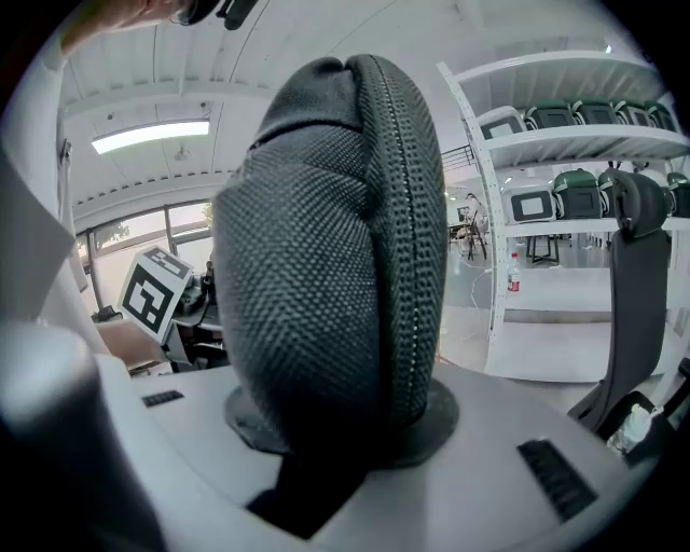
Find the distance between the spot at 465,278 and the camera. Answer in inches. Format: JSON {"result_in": 77.1}
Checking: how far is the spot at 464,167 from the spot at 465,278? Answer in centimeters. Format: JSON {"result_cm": 494.4}
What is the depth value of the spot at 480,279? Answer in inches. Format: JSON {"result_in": 69.7}
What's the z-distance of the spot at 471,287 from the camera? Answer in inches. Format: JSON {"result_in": 65.2}
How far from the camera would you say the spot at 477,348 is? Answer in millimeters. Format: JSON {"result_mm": 1083}
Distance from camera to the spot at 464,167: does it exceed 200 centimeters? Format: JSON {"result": true}
